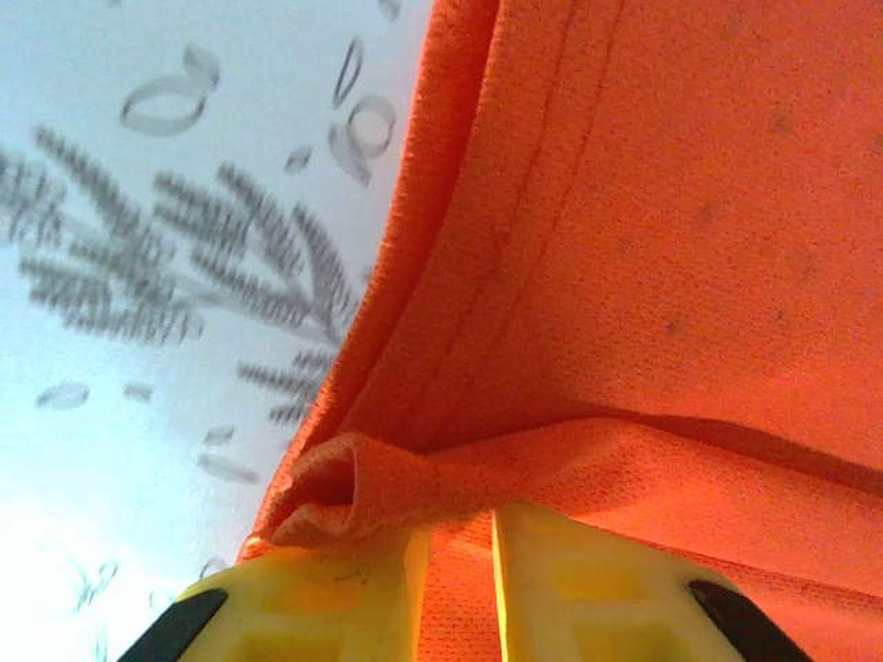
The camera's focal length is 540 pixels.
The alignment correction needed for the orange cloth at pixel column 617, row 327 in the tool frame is 2 cm to the right and 4 cm up.
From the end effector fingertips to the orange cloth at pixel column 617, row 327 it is 4 cm.
